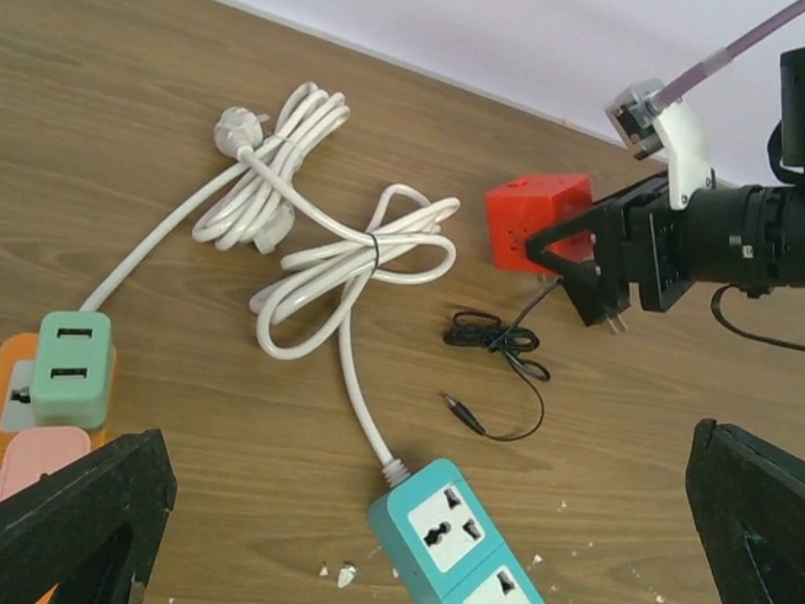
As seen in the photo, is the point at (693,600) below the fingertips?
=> Yes.
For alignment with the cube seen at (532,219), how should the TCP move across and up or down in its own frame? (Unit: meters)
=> To line the gripper up with the cube seen at (532,219) in its own frame, it should move 0.074 meters to the right and 0.074 meters down.
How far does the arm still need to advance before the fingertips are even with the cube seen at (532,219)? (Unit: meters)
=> That'd be 0.301 meters.
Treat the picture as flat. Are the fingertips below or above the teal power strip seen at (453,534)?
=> In the picture, the fingertips are above the teal power strip seen at (453,534).
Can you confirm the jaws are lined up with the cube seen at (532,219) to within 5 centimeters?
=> No.
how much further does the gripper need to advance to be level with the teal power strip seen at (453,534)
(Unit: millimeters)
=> Looks like 137 millimeters.
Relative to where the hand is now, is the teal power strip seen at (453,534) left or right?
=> Confirmed: right.
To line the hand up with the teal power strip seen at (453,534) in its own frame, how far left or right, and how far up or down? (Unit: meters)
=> You'd move 0.014 meters to the right and 0.188 meters down.
